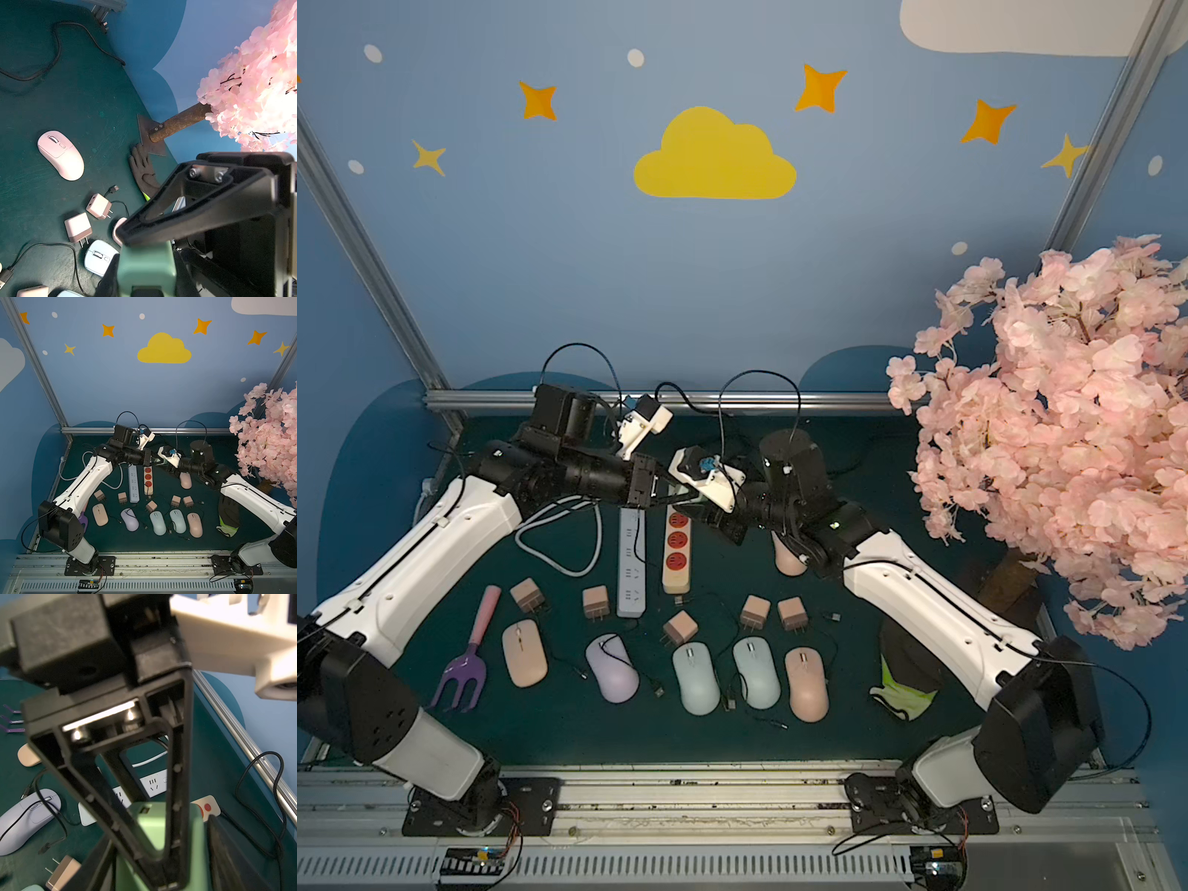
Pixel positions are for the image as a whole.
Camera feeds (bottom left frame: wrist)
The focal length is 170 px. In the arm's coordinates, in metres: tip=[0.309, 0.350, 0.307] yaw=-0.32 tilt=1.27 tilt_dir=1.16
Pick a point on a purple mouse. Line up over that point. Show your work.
Purple mouse: pixel (22, 819)
Going straight down, the gripper lands at: (115, 886)
Error right in the picture ≈ -0.177 m
Error up in the picture ≈ 0.073 m
Picture right, in the arm's axes = (cos(yaw), sin(yaw)) = (cos(-0.32), sin(-0.32)) = (0.949, -0.315)
Picture up, in the arm's axes = (-sin(yaw), cos(yaw)) = (0.315, 0.949)
Move = error right · picture right + error up · picture up = -0.177 · (0.949, -0.315) + 0.073 · (0.315, 0.949) = (-0.145, 0.125) m
Target = tip + move = (0.309, 0.350) + (-0.145, 0.125) = (0.164, 0.475) m
Distance to move = √((-0.145)² + 0.125²) = 0.191 m
Already lined up (within 0.02 m)? 0.191 ≥ 0.02, so no
